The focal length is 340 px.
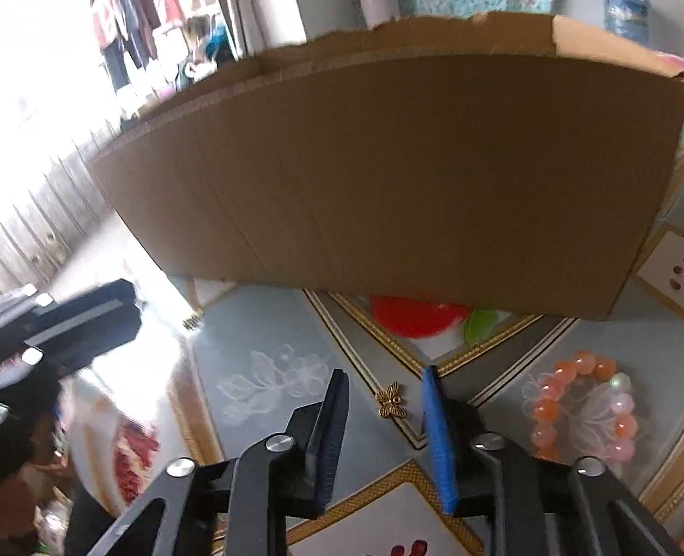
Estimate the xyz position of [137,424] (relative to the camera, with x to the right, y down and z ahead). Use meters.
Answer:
(-0.136, 0.089, 0.172)

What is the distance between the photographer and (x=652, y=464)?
0.077m

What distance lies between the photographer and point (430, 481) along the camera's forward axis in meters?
0.112

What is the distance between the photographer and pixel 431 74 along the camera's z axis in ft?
0.267

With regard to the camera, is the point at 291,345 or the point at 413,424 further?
the point at 291,345

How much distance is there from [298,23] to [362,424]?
1873 mm

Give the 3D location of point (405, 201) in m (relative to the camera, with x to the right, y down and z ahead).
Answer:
(0.024, -0.029, 0.124)

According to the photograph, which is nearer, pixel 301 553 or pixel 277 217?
pixel 301 553

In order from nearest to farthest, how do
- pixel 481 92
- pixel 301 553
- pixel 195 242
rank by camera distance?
pixel 481 92, pixel 301 553, pixel 195 242

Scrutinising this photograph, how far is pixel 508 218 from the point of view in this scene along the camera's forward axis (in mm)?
111

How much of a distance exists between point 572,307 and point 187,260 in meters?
0.245

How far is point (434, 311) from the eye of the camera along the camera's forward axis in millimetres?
167

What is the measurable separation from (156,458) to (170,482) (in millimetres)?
128

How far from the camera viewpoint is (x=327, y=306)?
19.0 centimetres

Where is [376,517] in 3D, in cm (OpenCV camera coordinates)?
(1.0, 9.4, 10.7)

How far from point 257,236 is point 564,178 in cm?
14.6

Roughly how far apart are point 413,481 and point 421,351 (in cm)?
6.2

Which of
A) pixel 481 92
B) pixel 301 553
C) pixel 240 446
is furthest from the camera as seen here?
pixel 240 446

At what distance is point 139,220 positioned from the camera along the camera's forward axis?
0.206 m

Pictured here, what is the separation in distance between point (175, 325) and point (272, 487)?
193mm

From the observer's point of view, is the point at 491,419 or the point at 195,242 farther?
the point at 195,242

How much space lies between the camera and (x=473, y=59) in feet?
0.239

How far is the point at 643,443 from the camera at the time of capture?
0.279 feet
